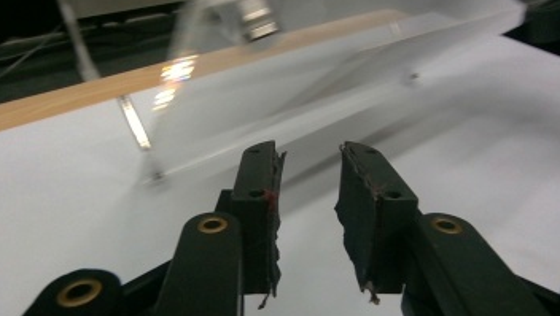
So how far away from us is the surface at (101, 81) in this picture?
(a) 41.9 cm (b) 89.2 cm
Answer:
(a) 41.9 cm
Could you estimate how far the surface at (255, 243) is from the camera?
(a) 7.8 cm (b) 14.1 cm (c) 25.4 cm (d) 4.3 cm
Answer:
(a) 7.8 cm
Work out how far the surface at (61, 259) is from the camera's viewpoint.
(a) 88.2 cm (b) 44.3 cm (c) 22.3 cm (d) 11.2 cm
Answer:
(c) 22.3 cm
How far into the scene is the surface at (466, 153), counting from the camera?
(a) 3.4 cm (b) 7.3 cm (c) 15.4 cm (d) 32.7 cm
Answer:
(d) 32.7 cm
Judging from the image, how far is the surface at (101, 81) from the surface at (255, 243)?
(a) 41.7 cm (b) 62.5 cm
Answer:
(a) 41.7 cm
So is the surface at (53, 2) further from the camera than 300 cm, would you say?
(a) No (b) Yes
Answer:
(a) No
